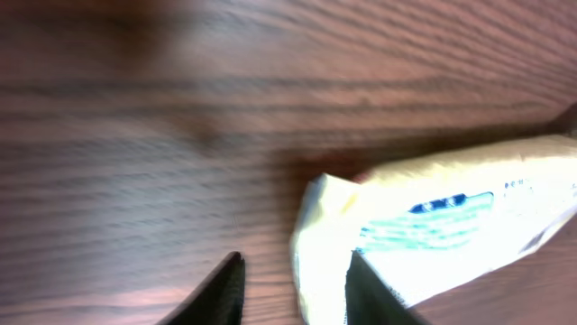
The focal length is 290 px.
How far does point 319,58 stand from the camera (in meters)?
0.107

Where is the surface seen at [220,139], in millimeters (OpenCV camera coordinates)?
(-26, -9, 109)

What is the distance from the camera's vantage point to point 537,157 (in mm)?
136

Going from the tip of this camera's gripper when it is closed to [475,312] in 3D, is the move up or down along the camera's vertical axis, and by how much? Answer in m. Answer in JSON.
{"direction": "down", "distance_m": 0.126}

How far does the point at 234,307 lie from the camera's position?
79 millimetres

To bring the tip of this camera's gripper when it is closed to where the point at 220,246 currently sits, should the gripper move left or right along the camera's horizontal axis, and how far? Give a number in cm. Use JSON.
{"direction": "left", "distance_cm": 3.1}

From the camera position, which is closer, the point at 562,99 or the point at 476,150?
the point at 476,150

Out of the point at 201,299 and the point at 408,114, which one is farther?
the point at 408,114

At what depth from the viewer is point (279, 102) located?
0.362ft

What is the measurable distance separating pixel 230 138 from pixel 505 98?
0.484ft

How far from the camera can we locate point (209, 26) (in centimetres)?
9.0

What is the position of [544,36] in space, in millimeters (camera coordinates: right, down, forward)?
(126, -62, 143)

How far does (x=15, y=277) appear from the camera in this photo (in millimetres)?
107

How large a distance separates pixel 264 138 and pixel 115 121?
0.168 ft

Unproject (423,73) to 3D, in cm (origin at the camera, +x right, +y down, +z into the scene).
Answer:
(5.9, -3.9, 12.8)

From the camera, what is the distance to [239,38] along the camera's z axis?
0.094 metres

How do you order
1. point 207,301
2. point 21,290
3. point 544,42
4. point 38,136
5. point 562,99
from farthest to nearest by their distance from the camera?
point 562,99 → point 544,42 → point 21,290 → point 38,136 → point 207,301

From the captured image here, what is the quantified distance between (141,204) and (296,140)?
2.56 inches

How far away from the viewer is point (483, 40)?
0.131 m

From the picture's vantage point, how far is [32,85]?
0.081 m

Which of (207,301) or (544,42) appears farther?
(544,42)

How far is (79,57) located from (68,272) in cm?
8.4

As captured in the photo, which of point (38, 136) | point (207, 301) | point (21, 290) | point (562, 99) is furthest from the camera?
point (562, 99)

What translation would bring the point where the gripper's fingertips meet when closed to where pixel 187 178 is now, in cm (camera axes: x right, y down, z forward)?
(-3.8, -2.8, 1.7)

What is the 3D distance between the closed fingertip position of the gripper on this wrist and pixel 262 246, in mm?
52

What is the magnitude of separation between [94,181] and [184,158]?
0.101 ft

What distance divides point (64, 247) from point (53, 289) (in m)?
0.022
